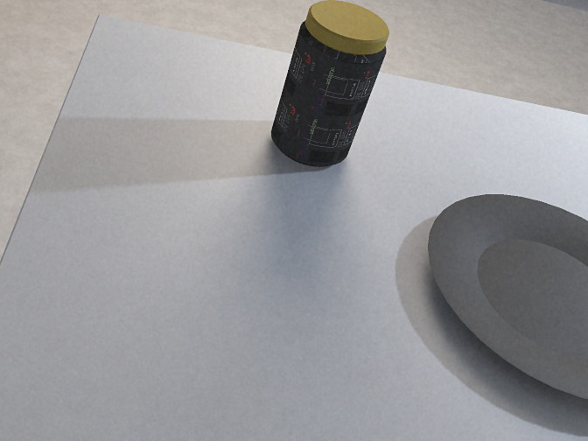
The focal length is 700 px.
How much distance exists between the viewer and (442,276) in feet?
2.019

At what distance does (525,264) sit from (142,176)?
0.371 m

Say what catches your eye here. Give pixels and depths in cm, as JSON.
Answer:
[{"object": "plate", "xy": [550, 295], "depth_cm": 65.2}, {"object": "jar", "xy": [329, 82], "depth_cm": 64.3}]

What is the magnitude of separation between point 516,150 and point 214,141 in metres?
0.369

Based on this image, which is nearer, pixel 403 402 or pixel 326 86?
pixel 403 402

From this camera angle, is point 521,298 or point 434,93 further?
point 434,93

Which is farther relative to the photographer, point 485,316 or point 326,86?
point 326,86

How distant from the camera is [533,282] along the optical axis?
660mm

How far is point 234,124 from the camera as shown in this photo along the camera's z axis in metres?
0.735

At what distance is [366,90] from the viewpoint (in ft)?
2.176

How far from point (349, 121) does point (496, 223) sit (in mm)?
179

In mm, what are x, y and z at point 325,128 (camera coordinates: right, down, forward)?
(30, -89, 676)

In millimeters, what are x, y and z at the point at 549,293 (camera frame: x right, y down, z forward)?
(235, 67, 654)

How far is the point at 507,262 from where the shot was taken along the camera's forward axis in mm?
672

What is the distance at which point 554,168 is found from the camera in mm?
829

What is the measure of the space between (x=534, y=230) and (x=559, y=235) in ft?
0.087

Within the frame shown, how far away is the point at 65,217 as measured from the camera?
575 mm

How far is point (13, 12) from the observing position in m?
2.537
